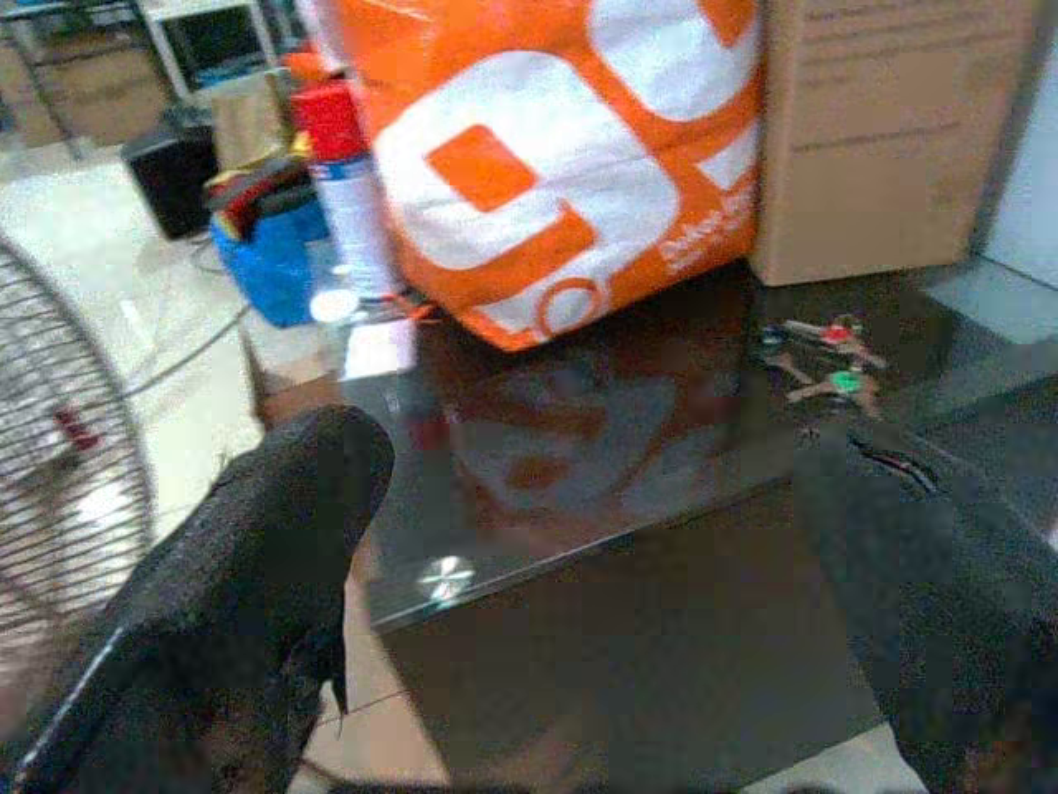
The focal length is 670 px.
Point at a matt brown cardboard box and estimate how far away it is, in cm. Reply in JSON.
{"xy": [883, 123], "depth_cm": 48.6}
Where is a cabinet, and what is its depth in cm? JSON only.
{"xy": [546, 498], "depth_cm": 42.3}
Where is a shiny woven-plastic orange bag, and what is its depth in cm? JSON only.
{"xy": [562, 149], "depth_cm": 45.4}
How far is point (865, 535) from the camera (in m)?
0.08
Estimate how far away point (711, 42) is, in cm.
44.7
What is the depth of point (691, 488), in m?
0.41
